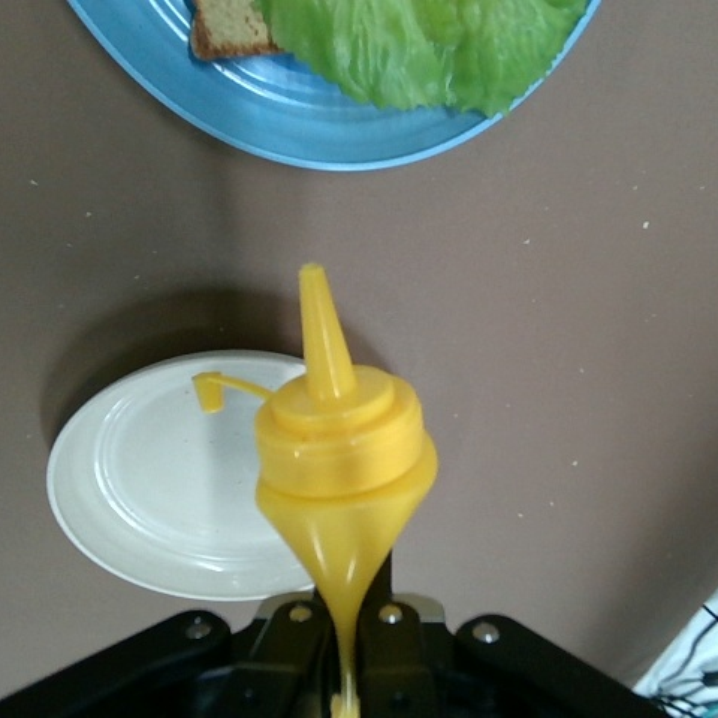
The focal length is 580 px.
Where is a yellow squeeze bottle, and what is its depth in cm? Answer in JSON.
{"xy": [346, 449], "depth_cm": 12.1}
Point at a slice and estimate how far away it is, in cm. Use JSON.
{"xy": [229, 29], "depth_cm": 20.1}
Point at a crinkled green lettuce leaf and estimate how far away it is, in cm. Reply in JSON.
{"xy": [462, 56], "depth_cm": 21.0}
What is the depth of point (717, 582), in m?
0.532
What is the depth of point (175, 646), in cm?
10.5
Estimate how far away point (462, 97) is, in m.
0.219
